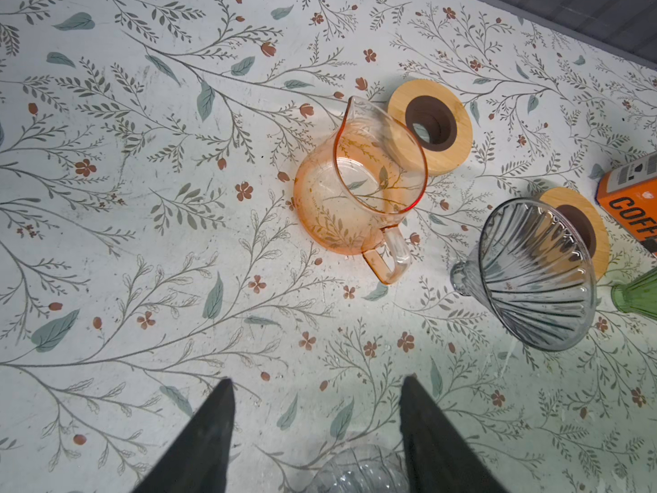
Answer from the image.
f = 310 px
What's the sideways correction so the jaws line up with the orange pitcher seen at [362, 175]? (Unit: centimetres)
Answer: Right 5.1 cm.
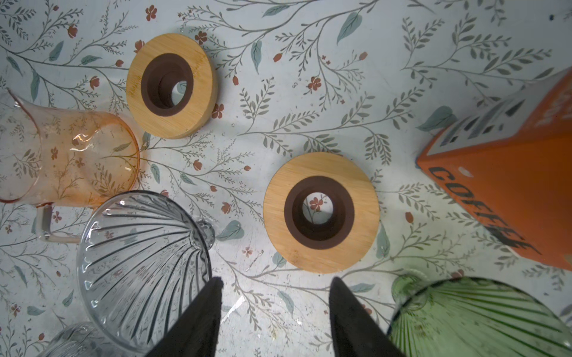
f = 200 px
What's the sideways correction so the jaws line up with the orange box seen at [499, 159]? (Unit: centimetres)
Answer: Right 12.5 cm.
